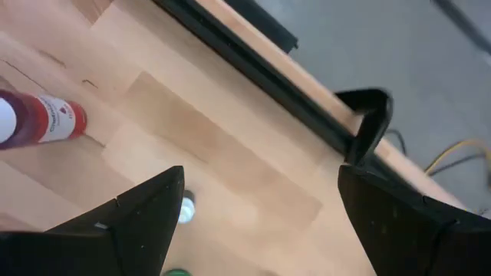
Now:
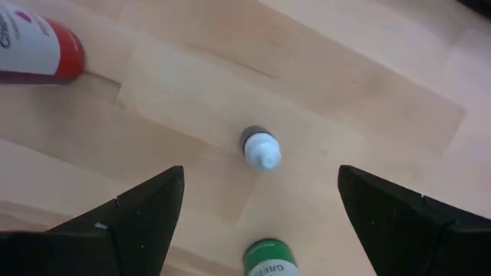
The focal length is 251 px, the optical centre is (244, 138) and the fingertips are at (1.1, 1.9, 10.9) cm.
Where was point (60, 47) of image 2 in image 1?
[75, 122]
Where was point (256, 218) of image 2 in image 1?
[173, 255]
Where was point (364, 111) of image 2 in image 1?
[259, 194]
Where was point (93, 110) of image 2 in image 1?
[83, 160]
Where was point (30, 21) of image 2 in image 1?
[65, 113]
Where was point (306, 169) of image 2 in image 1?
[216, 225]
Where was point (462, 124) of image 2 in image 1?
[320, 213]
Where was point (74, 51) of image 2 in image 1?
[82, 123]
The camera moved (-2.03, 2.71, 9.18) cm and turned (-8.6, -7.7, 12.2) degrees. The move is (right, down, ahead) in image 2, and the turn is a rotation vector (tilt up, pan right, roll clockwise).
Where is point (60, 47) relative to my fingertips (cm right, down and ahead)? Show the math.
Match in image 1: (75, 122)
Lens distortion: small
Corrected for the turn = (75, 122) rotated by (8.6, 7.7, -12.2) degrees = (115, 117)
Disparity in y = 117 − 47 = 70 px
Pixels from centre = 117 − 138 = -21 px
Depth = (focal length × move down − pixels from centre × move ahead) ÷ disparity = (251 × 2.71 − (-21) × 9.18) ÷ 70 = (680.21 − (-192.78)) ÷ 70 = 872.99 ÷ 70 = 12.5 cm
Right of the camera ≈ -9.3 cm
Down from the camera ≈ -4.6 cm
Offset = (right, down, depth) − fingertips = (-9.3, -4.6, 12.5) − (1.1, 1.9, 10.9) = (-10.4, -6.5, 1.6) cm
Between the fingers? no
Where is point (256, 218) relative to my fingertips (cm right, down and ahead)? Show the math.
Match in image 1: (173, 255)
Lens distortion: small
Corrected for the turn = (173, 255) rotated by (8.6, 7.7, -12.2) degrees = (231, 218)
Disparity in x = 231 − 256 = -25 px
Pixels from centre = 231 − 244 = -13 px
Depth = (focal length × move right − pixels from centre × move ahead) ÷ disparity = (251 × (-2.03) − (-13) × 9.18) ÷ (-25) = (-509.53 − (-119.34)) ÷ (-25) = -390.19 ÷ (-25) = 15.6 cm
Right of the camera = (x − centre x) × depth ÷ focal length = (256 − 244) × 15.6 ÷ 251 = 0.7 cm
Down from the camera = (y − centre y) × depth ÷ focal length = (218 − 138) × 15.6 ÷ 251 = 5.0 cm
Offset = (right, down, depth) − fingertips = (0.7, 5.0, 15.6) − (1.1, 1.9, 10.9) = (-0.4, 3.1, 4.7) cm
Between the fingers? no
